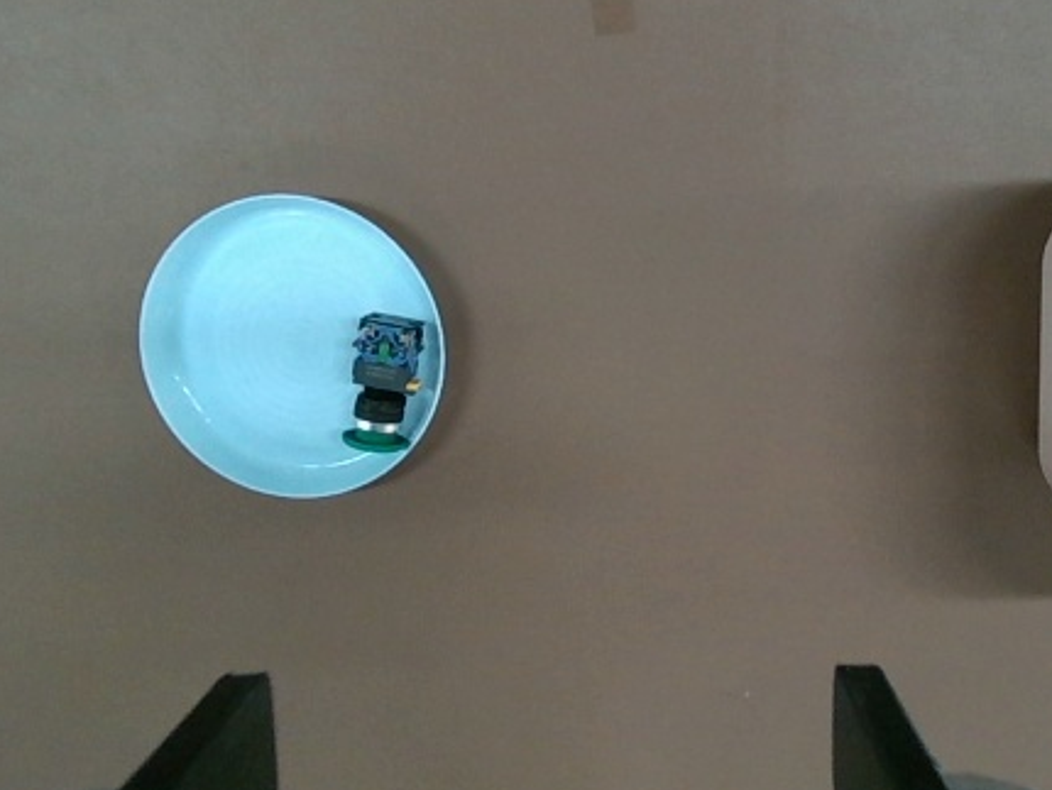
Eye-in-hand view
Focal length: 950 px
The blue plate measures 18.8 centimeters across.
The camera is separated from the green-capped switch by 55.1 centimeters.
